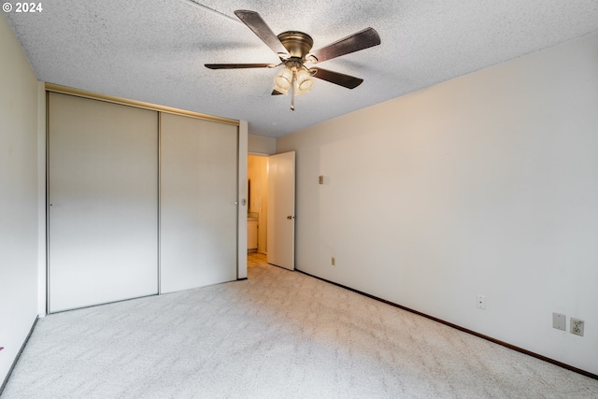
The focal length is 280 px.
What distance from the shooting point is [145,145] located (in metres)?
3.47

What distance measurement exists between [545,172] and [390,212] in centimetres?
144

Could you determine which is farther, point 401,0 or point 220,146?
point 220,146

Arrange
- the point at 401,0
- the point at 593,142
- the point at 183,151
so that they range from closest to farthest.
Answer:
the point at 401,0 → the point at 593,142 → the point at 183,151

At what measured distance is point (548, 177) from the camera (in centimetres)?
214

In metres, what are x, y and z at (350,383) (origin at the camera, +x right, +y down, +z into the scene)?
(0.35, 1.23, 1.86)

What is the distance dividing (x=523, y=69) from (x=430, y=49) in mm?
806

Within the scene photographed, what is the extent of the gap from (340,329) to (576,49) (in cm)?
289

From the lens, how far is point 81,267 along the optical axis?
309 cm

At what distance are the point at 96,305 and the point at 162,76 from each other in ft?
8.59

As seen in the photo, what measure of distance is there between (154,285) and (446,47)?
3.97 m

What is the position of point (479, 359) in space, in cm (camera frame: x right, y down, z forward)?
(139, 123, 215)

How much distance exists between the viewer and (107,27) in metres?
1.95

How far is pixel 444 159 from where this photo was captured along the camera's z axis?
2785mm

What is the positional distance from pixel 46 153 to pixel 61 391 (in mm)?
2315

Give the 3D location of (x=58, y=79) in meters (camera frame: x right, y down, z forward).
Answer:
(-2.42, -1.20, 2.81)

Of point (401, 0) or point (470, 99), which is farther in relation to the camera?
point (470, 99)

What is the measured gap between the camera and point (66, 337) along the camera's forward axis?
245 cm

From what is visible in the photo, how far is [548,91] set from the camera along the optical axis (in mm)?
2150

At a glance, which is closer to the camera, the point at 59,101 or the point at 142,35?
the point at 142,35

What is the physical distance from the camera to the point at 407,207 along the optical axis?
3.10m

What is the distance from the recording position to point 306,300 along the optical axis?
133 inches

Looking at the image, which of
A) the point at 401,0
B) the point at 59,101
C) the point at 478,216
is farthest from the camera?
the point at 59,101
